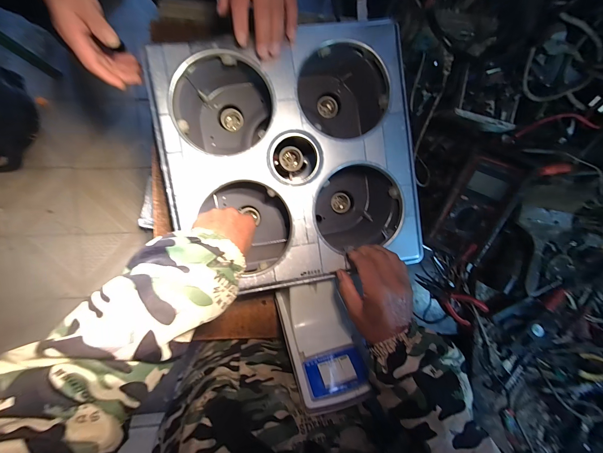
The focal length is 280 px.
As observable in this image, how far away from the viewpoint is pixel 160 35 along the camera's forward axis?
491 mm

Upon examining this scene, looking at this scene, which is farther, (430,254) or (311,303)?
(430,254)

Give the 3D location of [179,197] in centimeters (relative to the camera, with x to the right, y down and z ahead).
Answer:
(-17.1, -4.1, 38.9)

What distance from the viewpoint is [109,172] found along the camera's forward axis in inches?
50.70

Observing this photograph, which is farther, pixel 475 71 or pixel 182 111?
pixel 475 71

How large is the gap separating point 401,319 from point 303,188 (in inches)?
8.45

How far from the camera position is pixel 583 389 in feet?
2.027

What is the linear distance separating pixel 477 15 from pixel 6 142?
5.312 ft

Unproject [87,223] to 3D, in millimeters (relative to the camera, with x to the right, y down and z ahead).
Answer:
(-964, -15, 1247)

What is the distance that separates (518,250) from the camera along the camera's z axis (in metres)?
0.529

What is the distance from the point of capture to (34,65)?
1091 mm

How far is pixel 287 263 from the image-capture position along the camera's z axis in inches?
16.03

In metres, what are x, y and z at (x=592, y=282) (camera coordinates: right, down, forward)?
(0.628, 0.121, 0.599)

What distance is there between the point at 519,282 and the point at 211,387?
594 millimetres

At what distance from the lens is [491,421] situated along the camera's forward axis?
2.035 ft

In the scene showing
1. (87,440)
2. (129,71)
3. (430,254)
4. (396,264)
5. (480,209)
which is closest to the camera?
(87,440)

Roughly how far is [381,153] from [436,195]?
25.0cm

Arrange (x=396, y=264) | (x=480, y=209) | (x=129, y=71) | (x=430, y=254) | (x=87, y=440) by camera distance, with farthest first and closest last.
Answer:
(x=430, y=254) → (x=480, y=209) → (x=129, y=71) → (x=396, y=264) → (x=87, y=440)

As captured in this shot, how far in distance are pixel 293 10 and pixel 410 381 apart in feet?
1.578

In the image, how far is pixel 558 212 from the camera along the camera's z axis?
504 millimetres

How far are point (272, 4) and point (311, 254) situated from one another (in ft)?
1.060

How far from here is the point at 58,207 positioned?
1.224 m

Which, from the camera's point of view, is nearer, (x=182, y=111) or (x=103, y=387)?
(x=103, y=387)
